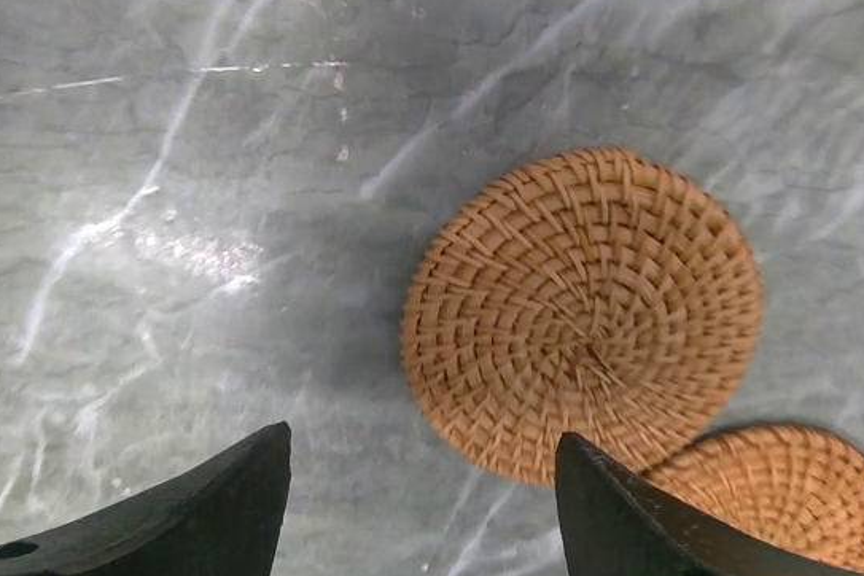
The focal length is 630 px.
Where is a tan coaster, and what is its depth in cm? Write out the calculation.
Location: (587, 298)
Edges: (459, 450), (702, 191)
Span in pixels = sqrt((702 - 459)**2 + (450 - 191)**2) = 355 px
Actual span ~ 9.5 cm
Depth = focal length * actual span / span in pixels = 630 * 9.5 / 355 = 16.9 cm
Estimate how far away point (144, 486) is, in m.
0.19
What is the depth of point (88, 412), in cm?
17.6
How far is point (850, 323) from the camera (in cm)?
18.0
